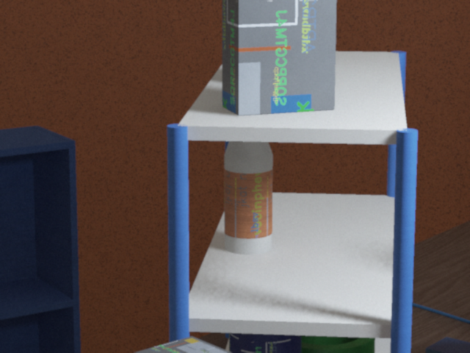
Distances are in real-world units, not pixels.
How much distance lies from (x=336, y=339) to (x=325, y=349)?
8.9 centimetres

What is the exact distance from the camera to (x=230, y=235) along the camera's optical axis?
1.260 m

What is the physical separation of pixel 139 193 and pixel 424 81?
857 mm

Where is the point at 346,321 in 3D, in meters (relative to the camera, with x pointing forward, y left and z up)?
(1.079, -0.087, -0.113)

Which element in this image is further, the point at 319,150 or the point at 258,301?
the point at 319,150

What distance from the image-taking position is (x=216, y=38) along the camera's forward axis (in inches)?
145.99

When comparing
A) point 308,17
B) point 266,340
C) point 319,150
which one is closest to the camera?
point 308,17

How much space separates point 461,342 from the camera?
1.444 meters

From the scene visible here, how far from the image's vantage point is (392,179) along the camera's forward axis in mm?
1460

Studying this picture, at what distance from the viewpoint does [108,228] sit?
3904 millimetres

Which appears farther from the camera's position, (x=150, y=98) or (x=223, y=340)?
(x=150, y=98)

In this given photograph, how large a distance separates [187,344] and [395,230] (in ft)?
0.589

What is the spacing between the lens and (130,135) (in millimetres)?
3826

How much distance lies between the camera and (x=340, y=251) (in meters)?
1.265

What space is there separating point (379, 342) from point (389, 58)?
308 millimetres

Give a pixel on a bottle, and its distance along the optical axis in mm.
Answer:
(248, 198), 1244 mm

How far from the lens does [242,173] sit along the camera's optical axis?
1.239m

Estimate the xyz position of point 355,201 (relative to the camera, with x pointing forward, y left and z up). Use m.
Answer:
(1.446, -0.127, -0.027)
